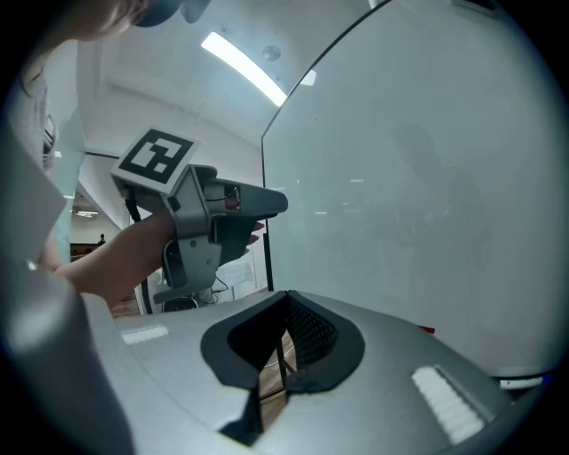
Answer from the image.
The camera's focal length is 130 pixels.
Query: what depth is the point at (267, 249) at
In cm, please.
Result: ~63.6 centimeters
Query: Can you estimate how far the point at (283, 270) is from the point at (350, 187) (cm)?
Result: ~40.0 centimeters
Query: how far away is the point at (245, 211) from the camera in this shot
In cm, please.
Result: ~14.1 centimeters
